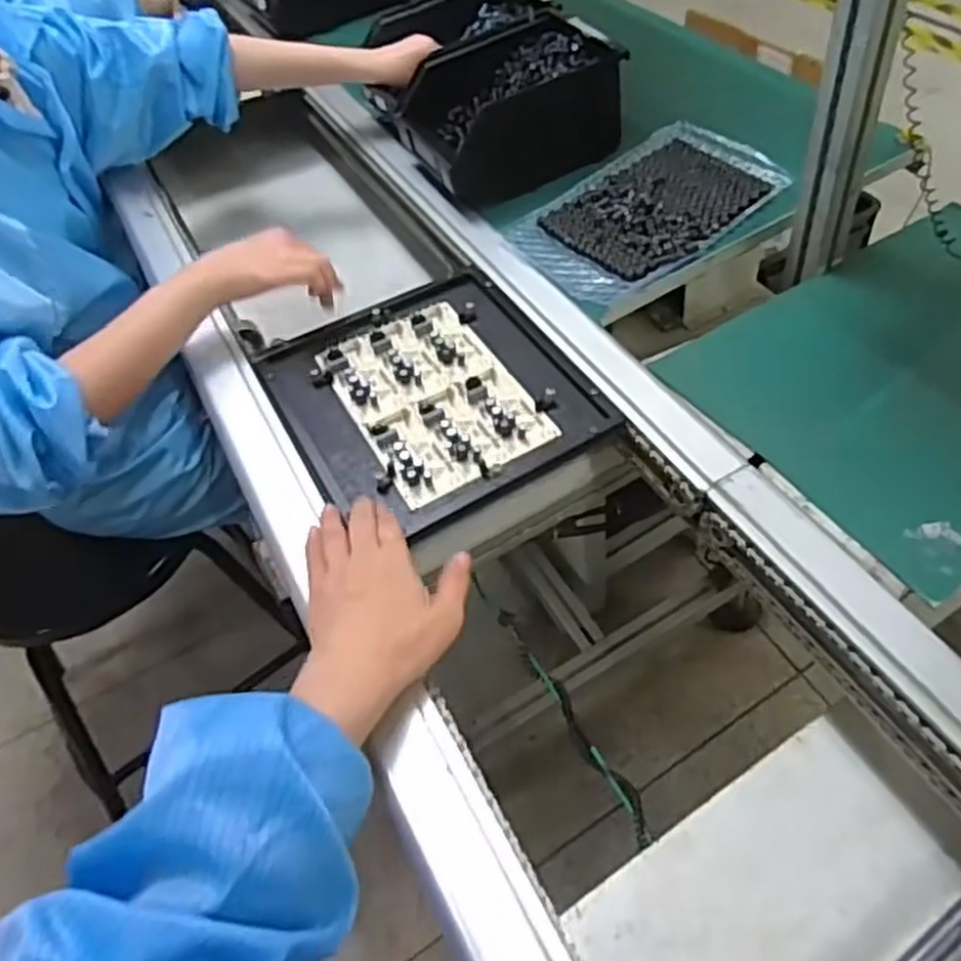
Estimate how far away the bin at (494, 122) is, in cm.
88.1
